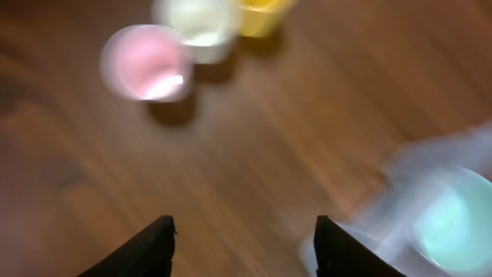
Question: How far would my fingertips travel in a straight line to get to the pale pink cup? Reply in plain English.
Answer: It measures 26.8 centimeters.

